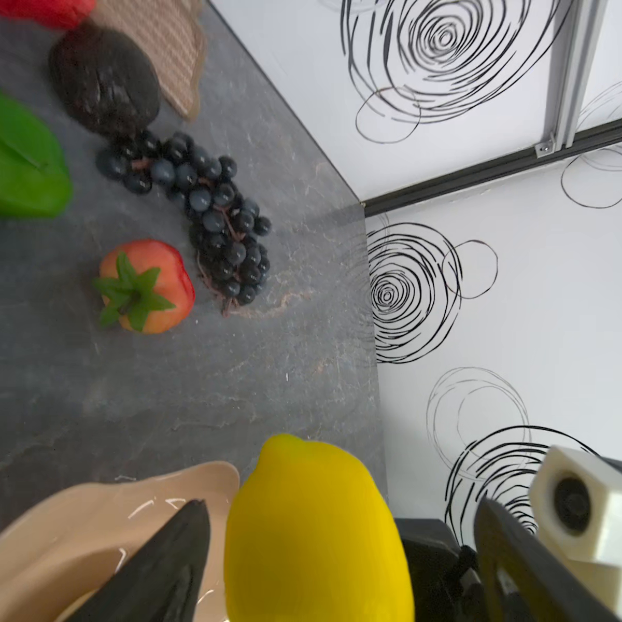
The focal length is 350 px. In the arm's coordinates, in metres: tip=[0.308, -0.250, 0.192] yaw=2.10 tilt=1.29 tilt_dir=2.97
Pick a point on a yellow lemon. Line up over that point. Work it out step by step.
Yellow lemon: at (314, 560)
Going straight down, the gripper lands at: (53, 499)
Offset right in the picture ≈ 0.009 m
Offset up in the picture ≈ -0.012 m
Picture right, in the arm's axes = (cos(yaw), sin(yaw)) = (cos(2.10), sin(2.10)) = (-0.505, 0.863)
Picture up, in the arm's axes = (-sin(yaw), cos(yaw)) = (-0.863, -0.505)
Move = offset right * picture right + offset up * picture up = 0.009 * (-0.505, 0.863) + (-0.012) * (-0.863, -0.505) = (0.006, 0.014) m
New position = tip + move = (0.308, -0.250) + (0.006, 0.014) = (0.314, -0.236) m
Distance to move = sqrt(0.006^2 + 0.014^2) = 0.015 m
Lined up before the move (within 0.02 m)? 0.015 < 0.02, so yes
